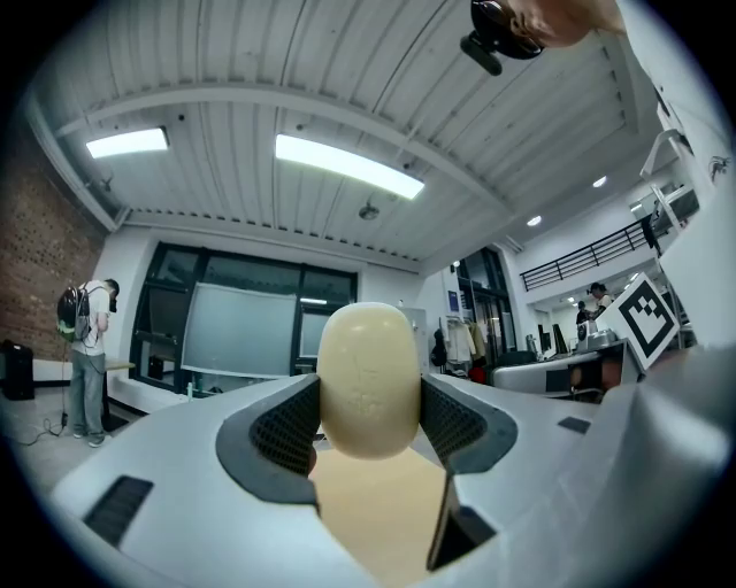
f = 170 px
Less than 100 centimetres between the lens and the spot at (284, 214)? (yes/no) No.
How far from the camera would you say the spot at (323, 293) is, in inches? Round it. It's roughly 112 inches from the lens.
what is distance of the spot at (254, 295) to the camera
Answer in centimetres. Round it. Roughly 235 centimetres from the viewpoint.
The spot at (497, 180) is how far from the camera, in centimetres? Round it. Somewhere near 148 centimetres.
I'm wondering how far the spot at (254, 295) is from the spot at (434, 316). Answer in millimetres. ~3143 millimetres
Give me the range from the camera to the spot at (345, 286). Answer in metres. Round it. 3.07 metres.
